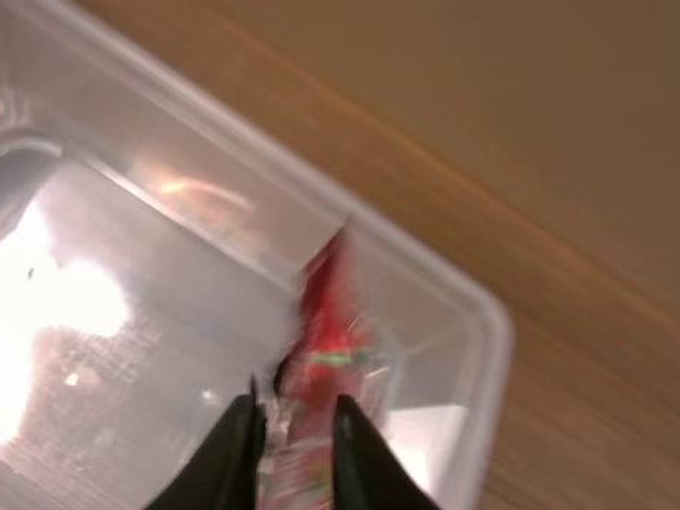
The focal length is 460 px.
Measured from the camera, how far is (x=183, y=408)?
9.68 inches

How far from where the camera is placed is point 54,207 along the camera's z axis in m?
0.266

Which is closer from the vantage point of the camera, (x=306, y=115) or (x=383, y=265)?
(x=383, y=265)

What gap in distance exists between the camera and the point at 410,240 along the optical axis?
22.7cm

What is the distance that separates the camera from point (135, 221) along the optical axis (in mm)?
282

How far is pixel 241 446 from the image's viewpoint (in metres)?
0.069

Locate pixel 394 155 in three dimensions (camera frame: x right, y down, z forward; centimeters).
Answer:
(4.5, -8.4, 39.3)

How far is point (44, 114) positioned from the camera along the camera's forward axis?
0.283m

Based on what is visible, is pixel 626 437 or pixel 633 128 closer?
pixel 633 128

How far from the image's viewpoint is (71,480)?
0.213 meters

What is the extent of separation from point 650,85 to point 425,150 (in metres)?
0.160

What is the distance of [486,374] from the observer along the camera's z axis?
0.686 feet

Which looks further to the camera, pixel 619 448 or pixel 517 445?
pixel 619 448

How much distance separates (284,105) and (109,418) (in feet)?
0.865

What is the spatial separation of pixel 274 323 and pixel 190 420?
0.075 metres

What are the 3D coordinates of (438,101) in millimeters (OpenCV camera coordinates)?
(77, -122, 373)

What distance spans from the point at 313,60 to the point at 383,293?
233mm

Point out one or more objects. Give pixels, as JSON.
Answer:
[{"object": "red-and-white wrapper", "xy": [329, 319]}]
